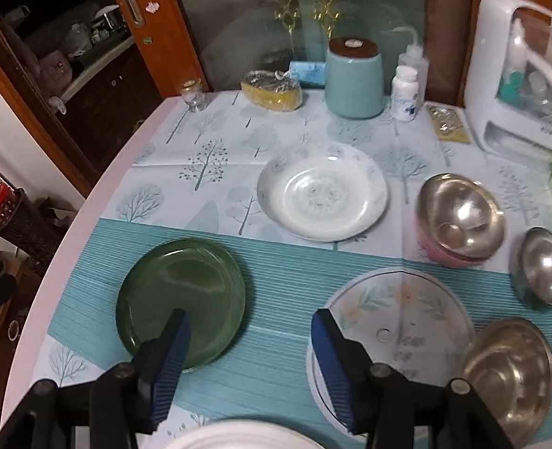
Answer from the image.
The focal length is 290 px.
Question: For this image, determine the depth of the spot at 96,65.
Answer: Roughly 107.3 cm.

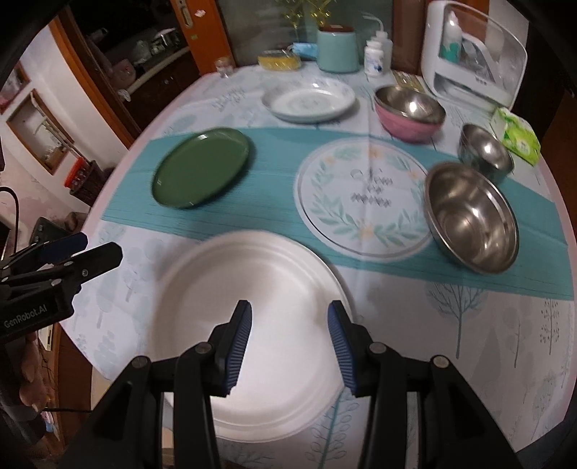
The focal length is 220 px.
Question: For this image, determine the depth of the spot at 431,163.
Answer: Roughly 27.4 cm.

